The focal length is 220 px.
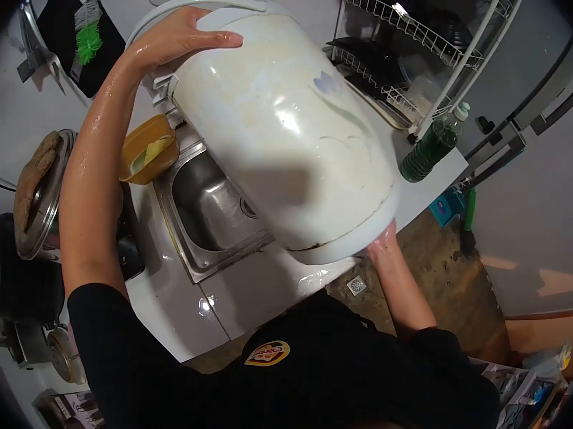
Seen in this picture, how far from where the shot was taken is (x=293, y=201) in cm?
24.8

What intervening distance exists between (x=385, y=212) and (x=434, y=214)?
146.8 cm

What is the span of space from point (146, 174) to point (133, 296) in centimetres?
30.7

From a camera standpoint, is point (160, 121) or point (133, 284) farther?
point (160, 121)

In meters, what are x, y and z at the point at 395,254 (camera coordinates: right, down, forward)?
(0.183, 0.069, 0.335)

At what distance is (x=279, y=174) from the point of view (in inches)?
9.26

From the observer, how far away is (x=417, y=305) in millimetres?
300

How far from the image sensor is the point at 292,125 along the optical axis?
213 mm

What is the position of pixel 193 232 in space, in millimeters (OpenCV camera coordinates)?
(-267, 53, 595)

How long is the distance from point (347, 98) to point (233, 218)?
1.747 ft

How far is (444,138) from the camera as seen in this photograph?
344 mm

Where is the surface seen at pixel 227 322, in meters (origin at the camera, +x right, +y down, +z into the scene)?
(-0.126, 0.233, 0.420)

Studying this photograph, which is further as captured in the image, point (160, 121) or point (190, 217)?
point (190, 217)

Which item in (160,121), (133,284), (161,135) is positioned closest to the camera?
(133,284)

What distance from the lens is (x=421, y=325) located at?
0.292 meters

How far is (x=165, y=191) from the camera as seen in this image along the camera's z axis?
524 mm

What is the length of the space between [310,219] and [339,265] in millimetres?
247

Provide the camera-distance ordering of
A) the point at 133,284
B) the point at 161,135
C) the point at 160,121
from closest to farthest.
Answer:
the point at 133,284, the point at 160,121, the point at 161,135

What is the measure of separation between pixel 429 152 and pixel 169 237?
2.088 ft

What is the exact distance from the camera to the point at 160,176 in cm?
53.6

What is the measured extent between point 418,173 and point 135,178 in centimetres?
71.5

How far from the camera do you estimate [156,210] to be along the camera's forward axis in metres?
0.498
